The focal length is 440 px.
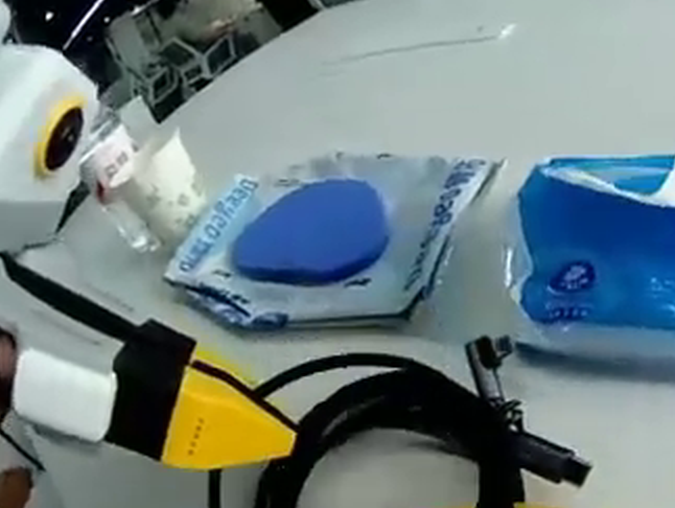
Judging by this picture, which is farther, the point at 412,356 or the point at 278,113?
the point at 278,113

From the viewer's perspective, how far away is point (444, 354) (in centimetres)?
18.6

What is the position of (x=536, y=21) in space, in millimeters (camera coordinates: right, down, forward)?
(230, -314, 481)

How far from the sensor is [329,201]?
288mm

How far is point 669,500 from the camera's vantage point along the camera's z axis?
0.099 meters

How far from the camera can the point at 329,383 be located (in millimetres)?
202

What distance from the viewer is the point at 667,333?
0.387ft

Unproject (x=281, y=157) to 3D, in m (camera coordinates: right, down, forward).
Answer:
(-0.059, -0.093, 0.427)

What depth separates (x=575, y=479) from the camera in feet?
0.355

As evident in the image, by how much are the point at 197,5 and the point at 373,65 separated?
14.330ft

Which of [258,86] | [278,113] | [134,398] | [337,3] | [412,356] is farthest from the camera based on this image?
[337,3]

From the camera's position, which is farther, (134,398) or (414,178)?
(414,178)

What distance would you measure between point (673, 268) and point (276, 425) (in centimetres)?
15.1

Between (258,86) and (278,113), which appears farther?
(258,86)

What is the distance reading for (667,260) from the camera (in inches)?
4.93

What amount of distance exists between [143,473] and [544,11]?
0.672 m

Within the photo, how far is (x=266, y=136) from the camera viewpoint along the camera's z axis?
1.618 feet

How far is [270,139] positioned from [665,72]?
1.316 feet

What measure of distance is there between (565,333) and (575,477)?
54 mm

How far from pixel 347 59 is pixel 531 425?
0.591 m

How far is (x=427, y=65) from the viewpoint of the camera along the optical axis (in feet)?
1.524

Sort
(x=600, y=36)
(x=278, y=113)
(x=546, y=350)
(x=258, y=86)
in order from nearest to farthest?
(x=546, y=350), (x=600, y=36), (x=278, y=113), (x=258, y=86)

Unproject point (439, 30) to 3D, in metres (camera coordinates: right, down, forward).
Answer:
(0.123, -0.326, 0.570)
